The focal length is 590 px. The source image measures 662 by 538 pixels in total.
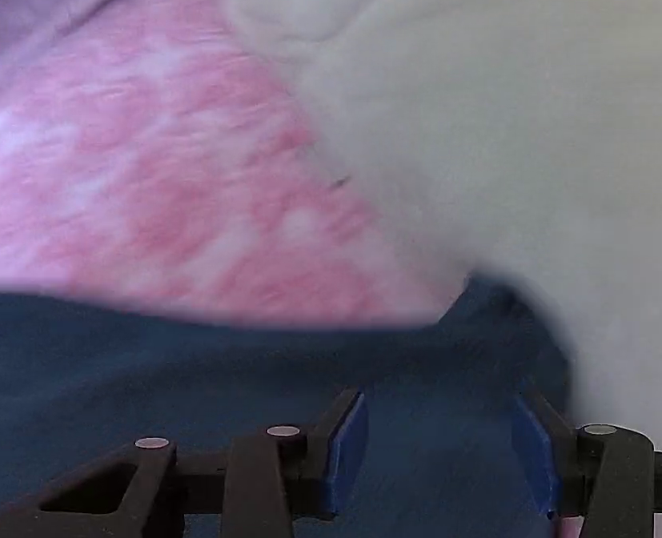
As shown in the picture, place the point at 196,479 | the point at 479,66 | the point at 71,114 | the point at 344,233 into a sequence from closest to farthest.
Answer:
the point at 196,479 < the point at 479,66 < the point at 344,233 < the point at 71,114

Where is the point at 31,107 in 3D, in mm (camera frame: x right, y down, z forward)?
(-369, -189, 640)

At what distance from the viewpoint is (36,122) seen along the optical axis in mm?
619

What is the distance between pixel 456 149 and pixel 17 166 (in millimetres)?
498

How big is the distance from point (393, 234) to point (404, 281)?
0.038 meters

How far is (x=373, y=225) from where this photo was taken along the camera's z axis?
1.455ft

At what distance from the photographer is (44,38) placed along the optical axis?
66.7 cm

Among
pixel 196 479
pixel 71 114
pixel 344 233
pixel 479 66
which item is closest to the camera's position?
pixel 196 479

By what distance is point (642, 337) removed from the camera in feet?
0.781

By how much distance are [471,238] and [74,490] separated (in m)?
0.294

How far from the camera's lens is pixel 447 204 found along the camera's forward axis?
352mm

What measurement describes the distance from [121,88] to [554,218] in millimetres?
505

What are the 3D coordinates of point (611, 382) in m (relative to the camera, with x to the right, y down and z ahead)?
(0.134, 0.056, 0.262)

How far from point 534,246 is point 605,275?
4.8 centimetres

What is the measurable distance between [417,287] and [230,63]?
319mm

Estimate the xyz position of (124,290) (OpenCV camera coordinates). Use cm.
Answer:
(-17.0, 1.7, 46.9)

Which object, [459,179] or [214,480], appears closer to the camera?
[214,480]

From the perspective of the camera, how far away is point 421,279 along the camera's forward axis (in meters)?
0.414

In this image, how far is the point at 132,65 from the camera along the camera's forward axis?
624 millimetres

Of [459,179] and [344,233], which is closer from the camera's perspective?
[459,179]

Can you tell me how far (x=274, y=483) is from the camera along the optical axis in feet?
0.262

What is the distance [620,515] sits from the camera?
0.065m
